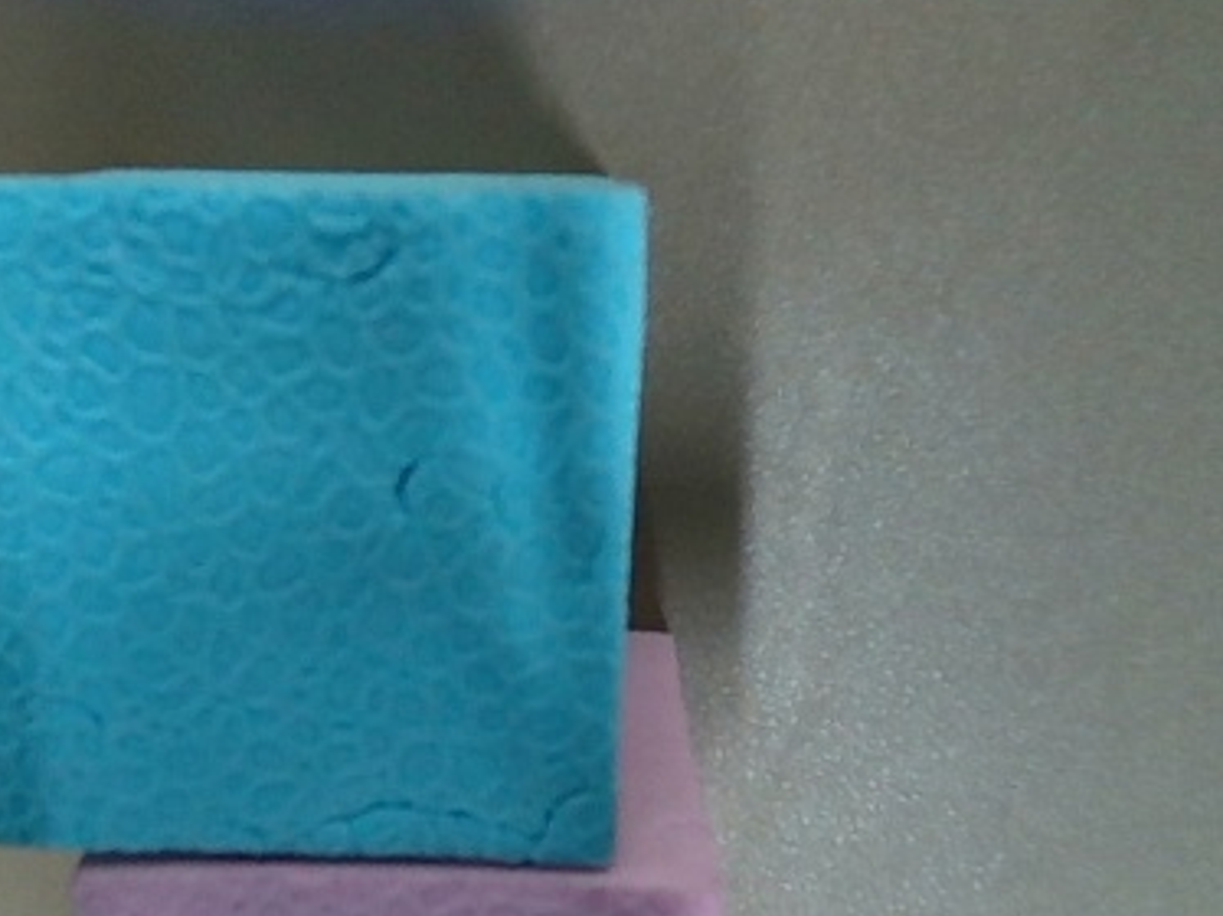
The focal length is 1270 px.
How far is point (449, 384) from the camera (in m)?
0.103
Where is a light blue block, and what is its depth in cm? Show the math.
Position in the image: (282, 436)
Edge pixels: (250, 852), (270, 175)
Apparent span = sqrt((270 - 250)^2 + (852 - 175)^2) = 677 px
Real span: about 5.8 cm
Distance = focal length * real span / apparent span = 1270 * 5.8 / 677 = 10.9 cm
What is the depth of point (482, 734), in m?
0.111
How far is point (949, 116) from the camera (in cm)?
15.4
